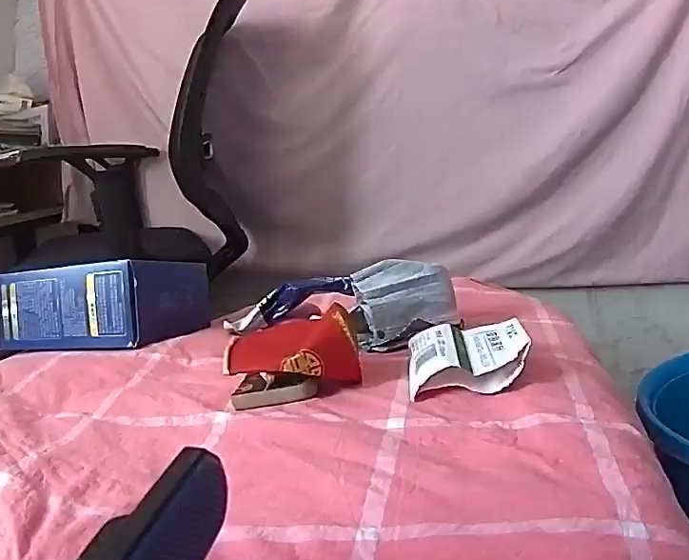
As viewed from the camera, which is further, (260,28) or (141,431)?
(260,28)

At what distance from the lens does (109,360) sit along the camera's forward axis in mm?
456

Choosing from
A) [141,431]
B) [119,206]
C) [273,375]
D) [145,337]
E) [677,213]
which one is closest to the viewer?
[141,431]

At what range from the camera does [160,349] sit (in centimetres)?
47.2

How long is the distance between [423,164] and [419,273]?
0.850m

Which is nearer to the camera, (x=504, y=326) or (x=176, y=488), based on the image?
(x=176, y=488)

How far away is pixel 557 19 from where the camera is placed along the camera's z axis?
112.1 centimetres

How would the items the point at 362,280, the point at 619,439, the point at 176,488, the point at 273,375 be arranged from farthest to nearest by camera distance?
the point at 362,280 > the point at 273,375 > the point at 619,439 > the point at 176,488

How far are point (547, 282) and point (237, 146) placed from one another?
786 mm

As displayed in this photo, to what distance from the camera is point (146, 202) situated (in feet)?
4.700

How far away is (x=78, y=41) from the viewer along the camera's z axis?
1382 millimetres

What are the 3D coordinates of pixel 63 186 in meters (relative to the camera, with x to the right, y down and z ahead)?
(-0.723, -0.231, 1.348)

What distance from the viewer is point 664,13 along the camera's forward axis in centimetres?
102.9

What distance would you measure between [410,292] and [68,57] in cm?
138.8

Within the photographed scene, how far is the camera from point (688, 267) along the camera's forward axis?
1154 mm

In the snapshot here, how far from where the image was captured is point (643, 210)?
114.6 centimetres

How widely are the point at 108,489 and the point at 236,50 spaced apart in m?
1.229

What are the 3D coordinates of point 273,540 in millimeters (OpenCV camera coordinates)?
(-32, 104, 220)

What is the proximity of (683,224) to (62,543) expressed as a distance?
1289 millimetres

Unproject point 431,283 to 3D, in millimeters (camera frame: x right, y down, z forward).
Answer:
(68, 2, 451)

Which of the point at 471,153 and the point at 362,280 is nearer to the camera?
the point at 362,280

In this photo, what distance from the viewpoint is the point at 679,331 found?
1214 millimetres

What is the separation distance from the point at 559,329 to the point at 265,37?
1094 millimetres
